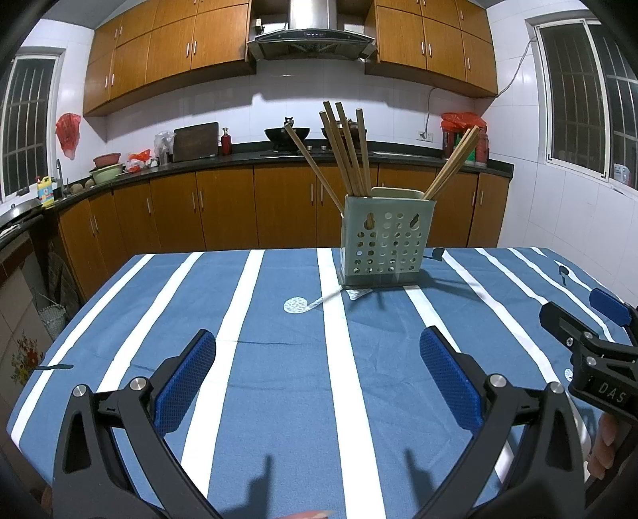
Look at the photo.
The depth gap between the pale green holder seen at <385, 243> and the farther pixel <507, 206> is 1.20 metres.
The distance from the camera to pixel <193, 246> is 1.57 metres.
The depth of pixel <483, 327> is 0.28 metres.
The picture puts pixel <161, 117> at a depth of 1.59 metres.
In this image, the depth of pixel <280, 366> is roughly 0.24 metres.
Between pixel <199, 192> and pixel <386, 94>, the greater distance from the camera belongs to pixel <386, 94>.
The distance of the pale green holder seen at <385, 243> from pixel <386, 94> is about 1.96 metres.
